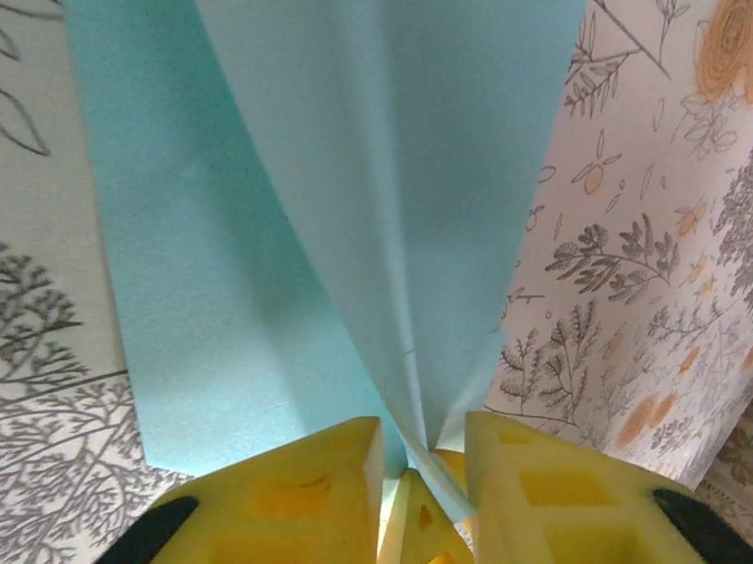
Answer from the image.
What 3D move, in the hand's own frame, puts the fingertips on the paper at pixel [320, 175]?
2.0 centimetres to the left; 4.3 centimetres up; 2.3 centimetres forward.
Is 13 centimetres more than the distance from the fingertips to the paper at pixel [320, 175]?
Yes.
